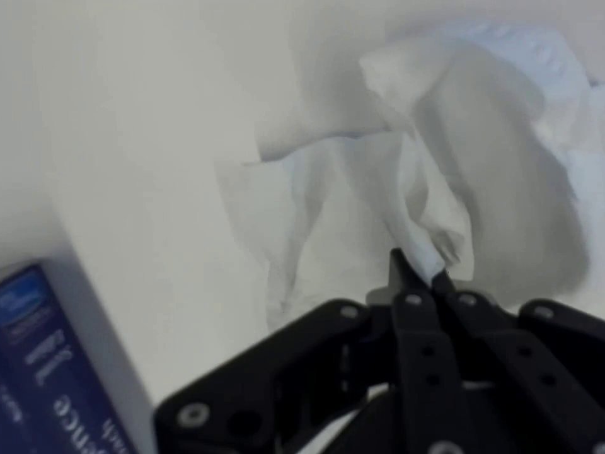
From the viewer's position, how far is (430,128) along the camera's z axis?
0.165 metres

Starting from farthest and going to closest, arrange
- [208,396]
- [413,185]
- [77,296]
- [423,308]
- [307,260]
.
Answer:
[77,296] → [307,260] → [413,185] → [423,308] → [208,396]

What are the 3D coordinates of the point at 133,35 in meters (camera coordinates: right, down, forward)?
(-0.060, -0.068, 0.169)

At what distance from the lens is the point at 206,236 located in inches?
7.53

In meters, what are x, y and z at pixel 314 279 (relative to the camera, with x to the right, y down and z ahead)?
(0.005, 0.021, 0.184)

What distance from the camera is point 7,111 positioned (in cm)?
18.1

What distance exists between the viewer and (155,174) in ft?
0.606

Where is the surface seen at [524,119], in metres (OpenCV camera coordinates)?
(0.076, -0.037, 0.155)

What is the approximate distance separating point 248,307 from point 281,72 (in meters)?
0.097

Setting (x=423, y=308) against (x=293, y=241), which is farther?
(x=293, y=241)

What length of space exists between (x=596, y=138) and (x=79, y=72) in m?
0.188

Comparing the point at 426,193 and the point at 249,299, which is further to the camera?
the point at 249,299

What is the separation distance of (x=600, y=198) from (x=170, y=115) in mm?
158

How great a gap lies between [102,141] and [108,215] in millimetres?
30

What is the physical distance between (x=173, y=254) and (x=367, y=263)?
80mm

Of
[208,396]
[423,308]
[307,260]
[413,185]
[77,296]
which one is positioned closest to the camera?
[208,396]

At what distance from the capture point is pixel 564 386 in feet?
0.276

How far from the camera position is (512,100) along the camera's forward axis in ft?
0.508

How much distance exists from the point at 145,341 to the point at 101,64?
0.380 feet

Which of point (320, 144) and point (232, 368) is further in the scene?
point (320, 144)

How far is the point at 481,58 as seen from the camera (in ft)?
0.506

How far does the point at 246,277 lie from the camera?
0.195 meters

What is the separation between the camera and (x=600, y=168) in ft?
0.512
